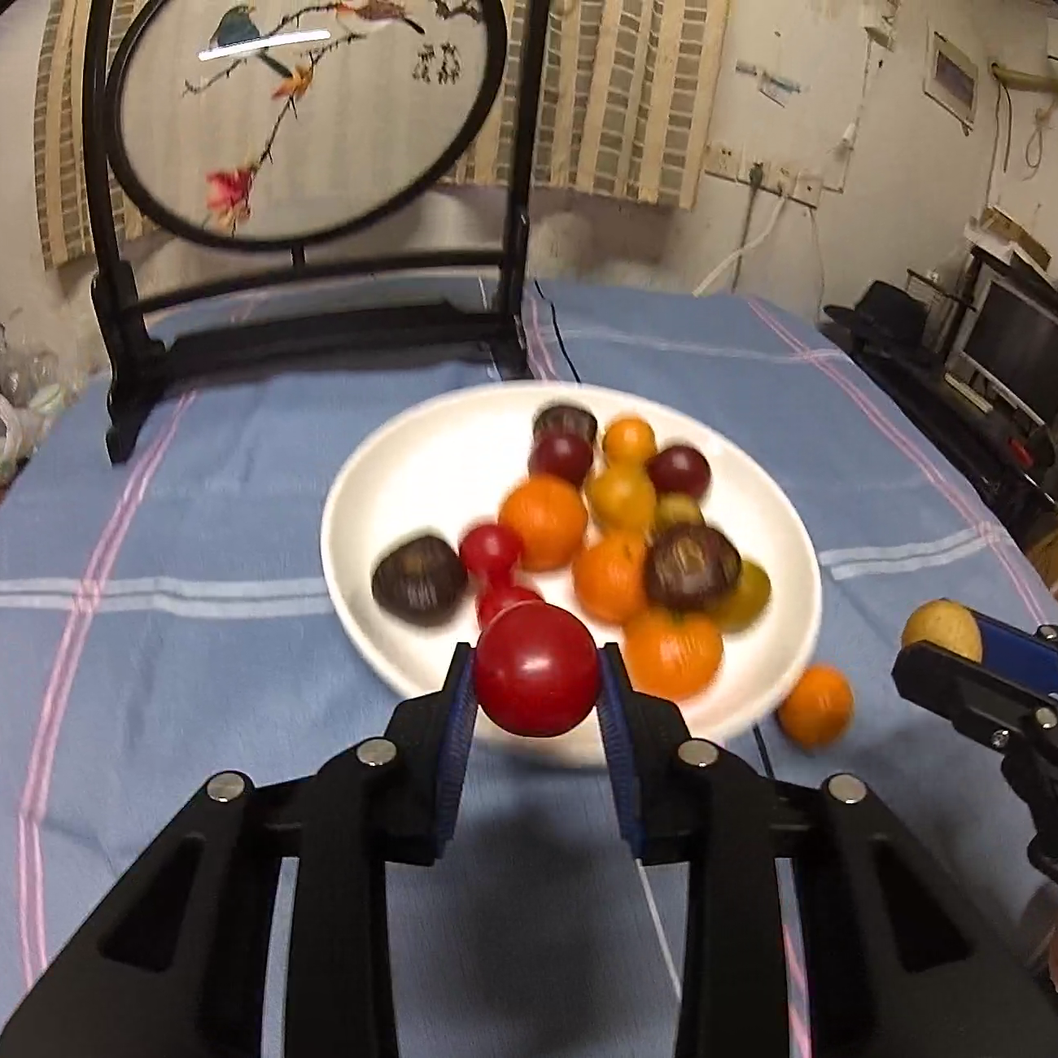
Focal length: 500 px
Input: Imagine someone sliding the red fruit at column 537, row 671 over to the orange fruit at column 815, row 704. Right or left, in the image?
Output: Right.
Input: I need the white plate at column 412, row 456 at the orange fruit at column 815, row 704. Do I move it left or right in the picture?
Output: Right.
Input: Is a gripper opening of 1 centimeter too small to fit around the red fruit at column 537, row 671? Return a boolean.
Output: True
